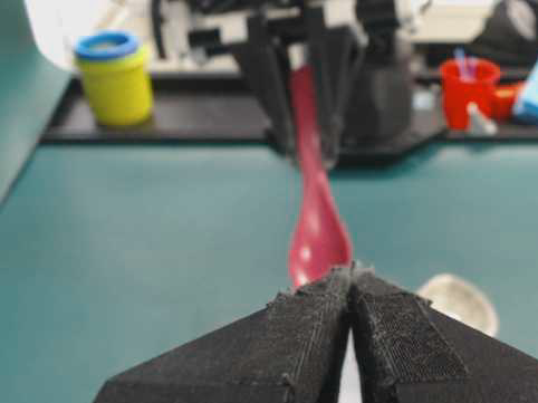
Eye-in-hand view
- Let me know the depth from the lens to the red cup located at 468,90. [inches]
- About 31.7 inches
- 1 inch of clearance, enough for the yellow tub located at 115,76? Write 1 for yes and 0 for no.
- 0
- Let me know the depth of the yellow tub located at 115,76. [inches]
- About 30.6 inches
